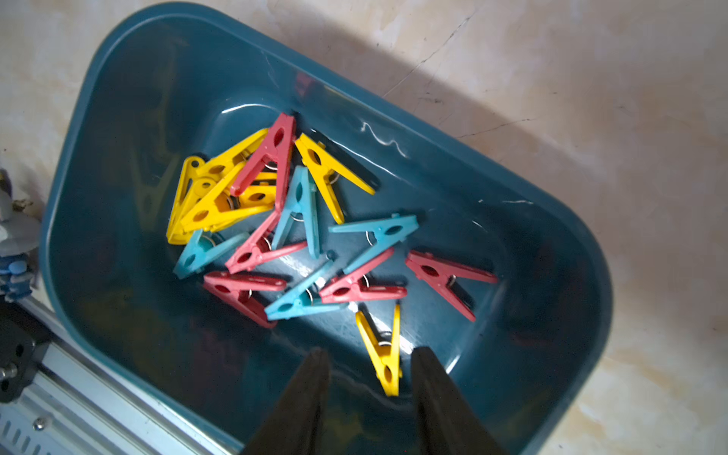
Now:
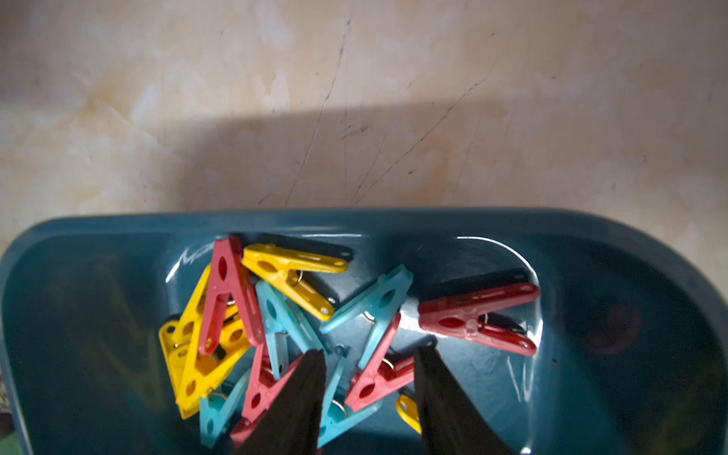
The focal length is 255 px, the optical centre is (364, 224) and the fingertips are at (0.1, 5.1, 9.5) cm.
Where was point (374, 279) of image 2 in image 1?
[387, 214]
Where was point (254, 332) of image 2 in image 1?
[280, 200]
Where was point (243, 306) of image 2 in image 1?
[282, 175]
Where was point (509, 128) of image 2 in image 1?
[532, 162]
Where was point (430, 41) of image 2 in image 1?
[515, 69]
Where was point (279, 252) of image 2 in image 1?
[327, 152]
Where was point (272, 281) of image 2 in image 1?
[312, 170]
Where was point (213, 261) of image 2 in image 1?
[272, 128]
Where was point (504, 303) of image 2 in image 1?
[471, 275]
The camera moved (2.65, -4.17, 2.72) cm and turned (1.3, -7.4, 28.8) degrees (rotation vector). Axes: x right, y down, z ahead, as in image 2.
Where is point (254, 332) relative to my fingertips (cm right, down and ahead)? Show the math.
Same point in image 1: (280, 200)
Lens distortion: small, but non-square pixels can throw off triangulation
Estimated depth ≈ 13.3 cm
Right of the camera ≈ -5.8 cm
Down from the camera ≈ 5.3 cm
From the fingertips = (right, down, depth) - fingertips = (-5.8, 5.3, 13.3) - (0.1, 5.1, 9.5) = (-5.9, 0.2, 3.8) cm
Would the fingertips close on that exact spot? no
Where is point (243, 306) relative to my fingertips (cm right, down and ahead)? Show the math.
Same point in image 1: (282, 175)
Lens distortion: small, but non-square pixels can throw off triangulation
Estimated depth ≈ 13.3 cm
Right of the camera ≈ -6.4 cm
Down from the camera ≈ 4.0 cm
From the fingertips = (right, down, depth) - fingertips = (-6.4, 4.0, 13.3) - (0.1, 5.1, 9.5) = (-6.5, -1.1, 3.8) cm
Would the fingertips close on that exact spot? no
